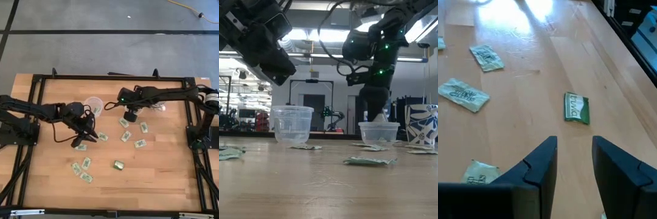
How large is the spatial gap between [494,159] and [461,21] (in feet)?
0.891

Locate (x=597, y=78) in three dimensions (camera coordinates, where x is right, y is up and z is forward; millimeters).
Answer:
(91, 56, 357)

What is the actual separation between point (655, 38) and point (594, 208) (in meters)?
2.706

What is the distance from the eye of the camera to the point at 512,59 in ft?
1.079

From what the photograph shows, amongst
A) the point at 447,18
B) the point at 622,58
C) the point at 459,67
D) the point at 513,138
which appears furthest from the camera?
the point at 622,58

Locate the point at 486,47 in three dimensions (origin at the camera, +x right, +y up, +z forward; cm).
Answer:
(-10.2, 10.4, 33.0)

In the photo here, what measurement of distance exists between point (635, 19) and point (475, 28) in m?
0.558

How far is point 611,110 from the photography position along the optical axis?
1.041 ft

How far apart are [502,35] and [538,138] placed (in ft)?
0.716

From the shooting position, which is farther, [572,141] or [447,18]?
[447,18]

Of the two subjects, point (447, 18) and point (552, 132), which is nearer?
point (552, 132)

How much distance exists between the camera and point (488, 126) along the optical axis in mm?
245

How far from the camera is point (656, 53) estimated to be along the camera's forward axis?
215.9cm

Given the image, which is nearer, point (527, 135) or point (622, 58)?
point (527, 135)

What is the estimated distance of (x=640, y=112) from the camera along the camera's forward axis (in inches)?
13.10

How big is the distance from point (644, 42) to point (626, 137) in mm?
2339

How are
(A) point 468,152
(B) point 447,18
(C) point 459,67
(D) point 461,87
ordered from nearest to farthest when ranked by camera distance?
(A) point 468,152 → (D) point 461,87 → (C) point 459,67 → (B) point 447,18

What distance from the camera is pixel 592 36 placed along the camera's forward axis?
44.2 cm

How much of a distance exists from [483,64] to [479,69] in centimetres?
1.0

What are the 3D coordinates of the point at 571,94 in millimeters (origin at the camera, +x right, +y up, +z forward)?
(38, 23, 311)

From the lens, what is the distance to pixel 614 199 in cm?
7.2

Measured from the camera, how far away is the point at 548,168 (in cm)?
7.2

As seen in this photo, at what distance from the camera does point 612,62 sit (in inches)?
15.80
